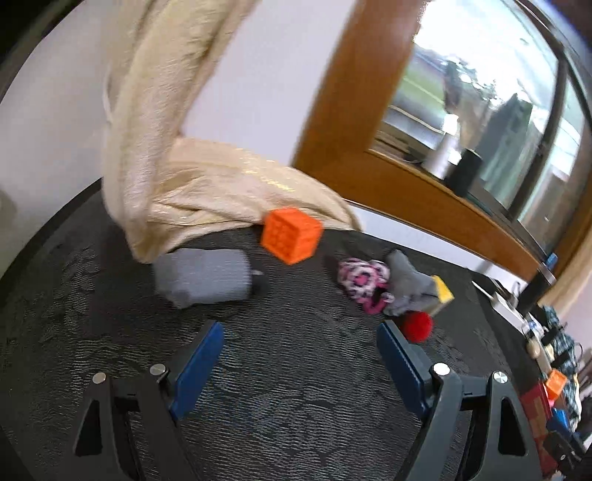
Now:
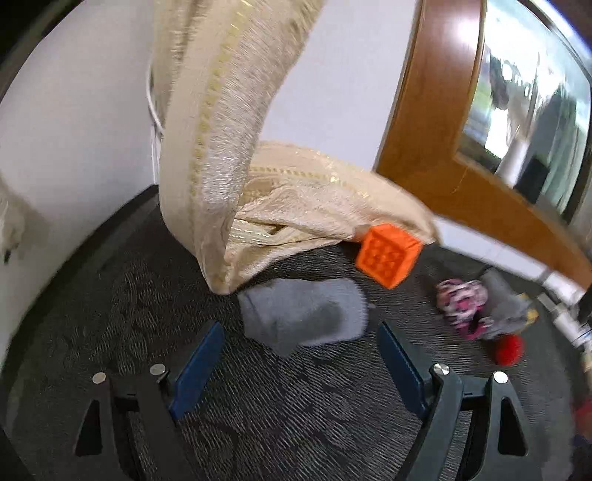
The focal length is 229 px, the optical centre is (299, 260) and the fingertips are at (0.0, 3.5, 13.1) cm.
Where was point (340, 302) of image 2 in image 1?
[224, 266]
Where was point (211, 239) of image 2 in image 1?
[133, 216]
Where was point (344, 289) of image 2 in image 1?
[230, 256]
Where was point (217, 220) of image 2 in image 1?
[137, 202]
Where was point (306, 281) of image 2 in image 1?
[202, 250]
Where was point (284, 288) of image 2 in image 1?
[185, 255]
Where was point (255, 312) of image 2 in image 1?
[164, 276]
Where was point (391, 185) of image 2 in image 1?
[304, 176]
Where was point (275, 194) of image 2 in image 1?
[193, 183]
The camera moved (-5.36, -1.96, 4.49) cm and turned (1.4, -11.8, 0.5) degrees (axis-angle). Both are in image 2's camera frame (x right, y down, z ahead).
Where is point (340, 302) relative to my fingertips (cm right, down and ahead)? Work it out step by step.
Match in image 1: (224, 266)
Lens distortion: too large to triangulate
Depth ≈ 15.9 cm
Right of the camera = (x - centre x) * depth / focal length = (340 - 299) * 15.9 / 229 = 2.8 cm
Down from the camera = (y - centre y) * depth / focal length = (302 - 260) * 15.9 / 229 = 2.9 cm
From the fingertips = (right, down, depth) - fingertips = (2.8, 2.9, 15.9) - (0.0, 3.5, 13.1) = (2.8, -0.6, 2.8) cm
Is that point where the fingertips would close? no
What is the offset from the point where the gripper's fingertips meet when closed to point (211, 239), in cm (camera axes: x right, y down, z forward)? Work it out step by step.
Match in image 1: (133, 216)
Lens distortion: too large to triangulate
Depth ≈ 14.7 cm
Right of the camera ≈ -6.0 cm
Down from the camera ≈ -1.4 cm
From the fingertips = (right, down, depth) - fingertips = (-6.0, -1.4, 14.7) - (0.0, 3.5, 13.1) = (-6.0, -4.9, 1.6) cm
Is that point where the fingertips would close? no
